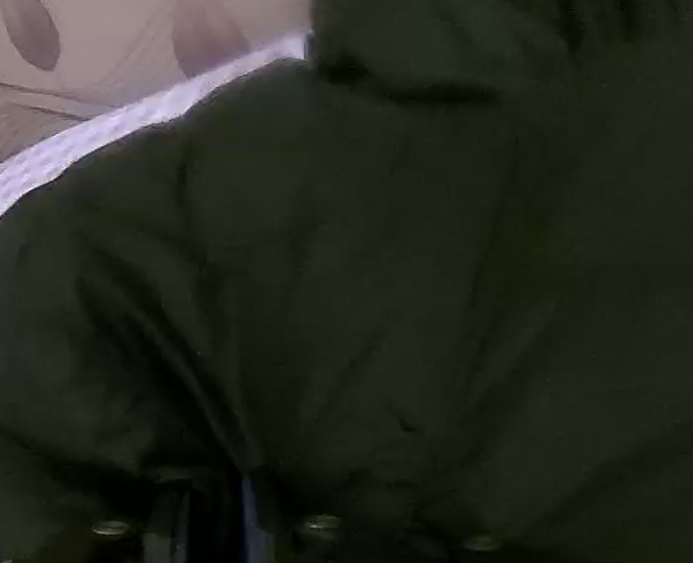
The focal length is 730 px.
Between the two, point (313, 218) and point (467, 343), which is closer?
point (467, 343)

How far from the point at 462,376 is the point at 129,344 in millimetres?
98

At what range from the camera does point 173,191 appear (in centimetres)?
23.1

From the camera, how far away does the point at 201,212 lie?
0.219 m

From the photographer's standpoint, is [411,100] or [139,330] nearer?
[139,330]

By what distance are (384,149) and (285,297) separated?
2.15 inches

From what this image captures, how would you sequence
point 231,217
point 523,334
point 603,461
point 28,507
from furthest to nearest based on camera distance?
point 231,217, point 28,507, point 523,334, point 603,461

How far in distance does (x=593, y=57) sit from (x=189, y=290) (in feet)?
0.446

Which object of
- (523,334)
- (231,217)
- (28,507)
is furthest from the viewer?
(231,217)

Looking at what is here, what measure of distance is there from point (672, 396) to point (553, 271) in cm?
4.0

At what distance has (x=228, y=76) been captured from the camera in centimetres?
44.1

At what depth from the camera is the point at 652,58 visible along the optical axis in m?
0.184

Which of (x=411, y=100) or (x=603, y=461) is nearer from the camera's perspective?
(x=603, y=461)

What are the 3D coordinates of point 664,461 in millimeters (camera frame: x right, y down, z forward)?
(52, 27, 107)

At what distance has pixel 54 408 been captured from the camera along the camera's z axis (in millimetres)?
185

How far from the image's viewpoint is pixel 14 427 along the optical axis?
7.58 inches

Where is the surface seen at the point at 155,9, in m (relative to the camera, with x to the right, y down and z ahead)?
(-0.121, -0.183, 0.451)

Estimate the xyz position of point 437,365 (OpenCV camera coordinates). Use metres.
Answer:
(0.018, 0.016, 0.143)

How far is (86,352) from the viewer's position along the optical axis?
0.186m

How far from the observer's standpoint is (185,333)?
0.192m

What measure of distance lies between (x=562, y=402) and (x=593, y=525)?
24 mm

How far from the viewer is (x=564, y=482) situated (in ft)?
0.370

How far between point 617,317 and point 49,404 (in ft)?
0.477
